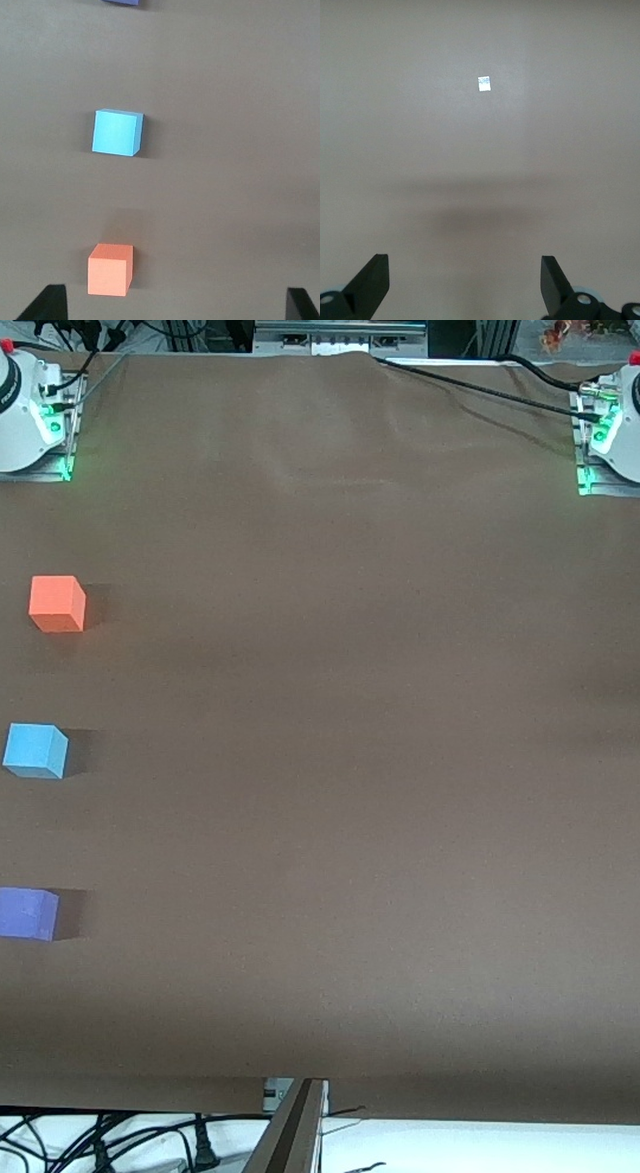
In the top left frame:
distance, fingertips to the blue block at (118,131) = 0.41 m
